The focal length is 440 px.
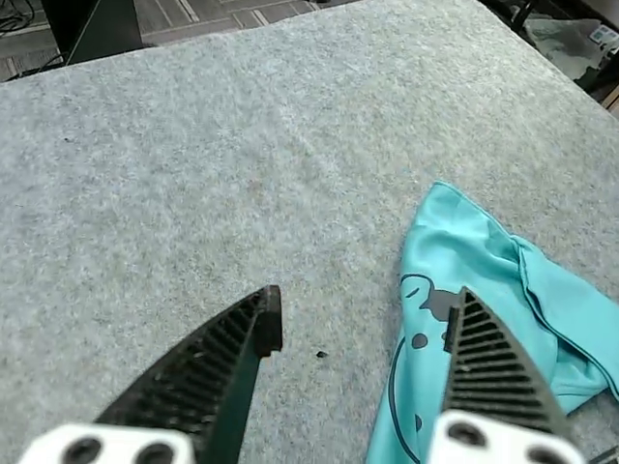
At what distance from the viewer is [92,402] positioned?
0.253 metres

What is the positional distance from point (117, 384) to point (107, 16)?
0.807m

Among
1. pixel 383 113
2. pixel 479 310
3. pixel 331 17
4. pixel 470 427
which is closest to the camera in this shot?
pixel 470 427

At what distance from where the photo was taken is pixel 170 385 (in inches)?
3.53

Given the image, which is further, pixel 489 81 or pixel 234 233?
pixel 489 81

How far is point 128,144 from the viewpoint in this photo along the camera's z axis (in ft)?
1.205

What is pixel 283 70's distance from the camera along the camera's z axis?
1.436 feet

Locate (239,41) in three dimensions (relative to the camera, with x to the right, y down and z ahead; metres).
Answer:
(-0.061, -0.191, 0.456)

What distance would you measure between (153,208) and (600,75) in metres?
1.447

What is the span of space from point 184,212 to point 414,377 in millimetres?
198

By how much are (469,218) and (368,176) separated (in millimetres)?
88

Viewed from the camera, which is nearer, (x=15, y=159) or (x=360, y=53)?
(x=15, y=159)

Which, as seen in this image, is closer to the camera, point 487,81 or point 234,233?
point 234,233

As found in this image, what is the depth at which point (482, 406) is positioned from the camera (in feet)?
0.279

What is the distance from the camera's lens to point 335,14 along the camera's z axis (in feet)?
1.642

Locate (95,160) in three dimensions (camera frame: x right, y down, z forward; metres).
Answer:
(-0.163, -0.052, 0.355)

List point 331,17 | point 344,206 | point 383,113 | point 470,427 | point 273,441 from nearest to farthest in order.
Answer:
point 470,427 → point 273,441 → point 344,206 → point 383,113 → point 331,17

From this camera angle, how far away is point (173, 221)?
32.7 centimetres

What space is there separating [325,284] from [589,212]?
244 mm

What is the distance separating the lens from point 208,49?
1.457 ft

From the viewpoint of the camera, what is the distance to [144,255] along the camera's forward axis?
31.1 centimetres

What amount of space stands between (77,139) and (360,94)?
0.844 feet

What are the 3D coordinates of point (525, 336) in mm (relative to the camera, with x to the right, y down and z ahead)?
(146, 71, 285)
